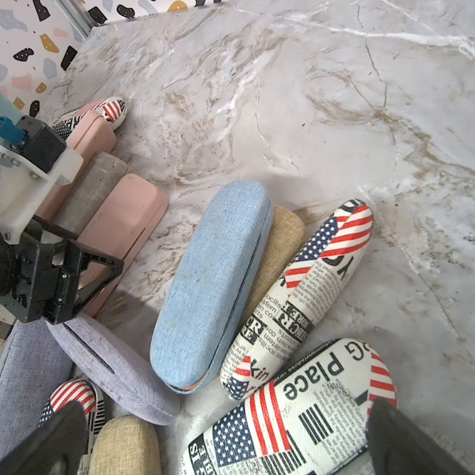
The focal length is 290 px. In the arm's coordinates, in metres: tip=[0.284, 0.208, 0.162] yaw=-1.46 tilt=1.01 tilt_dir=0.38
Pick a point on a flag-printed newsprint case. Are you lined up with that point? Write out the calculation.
Flag-printed newsprint case: pixel (291, 433)
Spot straight below the gripper: (295, 415)
Gap right in the image ≈ -0.004 m
Gap up in the image ≈ -0.010 m
Image right, in the arm's axes = (cos(yaw), sin(yaw)) = (cos(-1.46), sin(-1.46)) = (0.111, -0.994)
Image up, in the arm's axes = (-sin(yaw), cos(yaw)) = (0.994, 0.111)
Move = gap right × image right + gap up × image up = -0.004 × (0.111, -0.994) + (-0.010) × (0.994, 0.111) = (-0.010, 0.003) m
Goal = tip + move = (0.284, 0.208) + (-0.010, 0.003) = (0.274, 0.211) m
Distance to move = √((-0.010)² + 0.003²) = 0.010 m
Lined up (within 0.02 m)? 0.010 < 0.02, so yes
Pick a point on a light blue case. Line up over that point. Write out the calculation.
Light blue case: pixel (194, 334)
Spot straight below the gripper: (295, 415)
Gap right in the image ≈ -0.057 m
Gap up in the image ≈ 0.045 m
Image right, in the arm's axes = (cos(yaw), sin(yaw)) = (cos(-1.46), sin(-1.46)) = (0.111, -0.994)
Image up, in the arm's axes = (-sin(yaw), cos(yaw)) = (0.994, 0.111)
Move = gap right × image right + gap up × image up = -0.057 × (0.111, -0.994) + 0.045 × (0.994, 0.111) = (0.038, 0.062) m
Goal = tip + move = (0.284, 0.208) + (0.038, 0.062) = (0.322, 0.270) m
Distance to move = √(0.038² + 0.062²) = 0.073 m
Lined up to begin with (within 0.02 m)? 0.073 ≥ 0.02, so no
